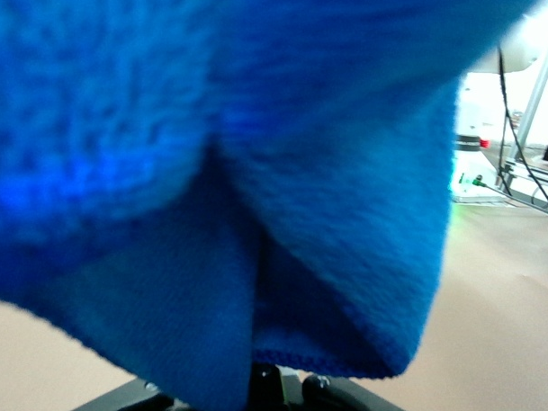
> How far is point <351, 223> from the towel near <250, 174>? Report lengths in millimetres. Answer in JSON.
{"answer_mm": 20}
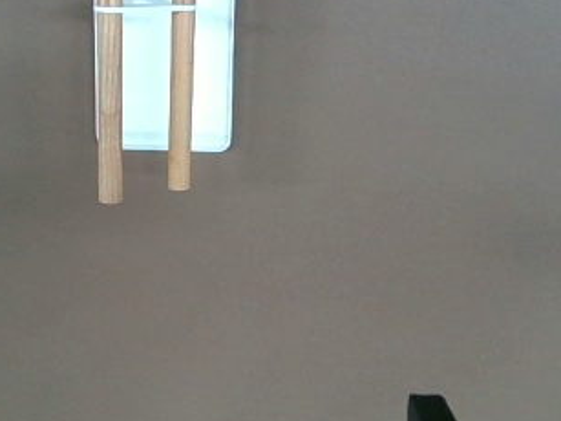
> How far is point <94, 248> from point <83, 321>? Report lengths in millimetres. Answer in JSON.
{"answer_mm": 67}
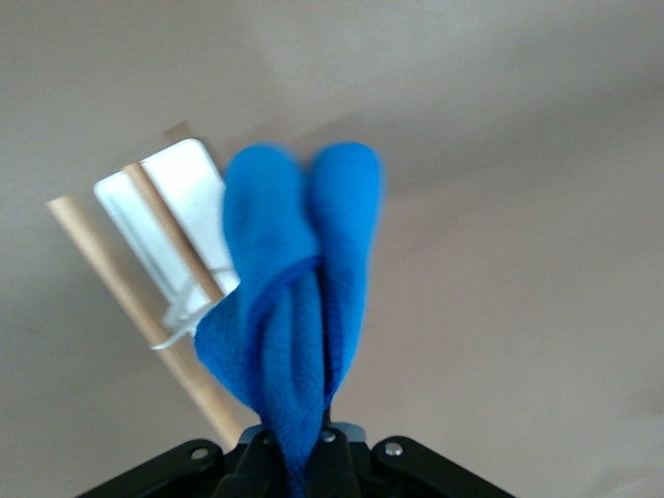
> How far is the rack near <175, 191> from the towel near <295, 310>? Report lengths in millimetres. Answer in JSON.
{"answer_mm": 284}
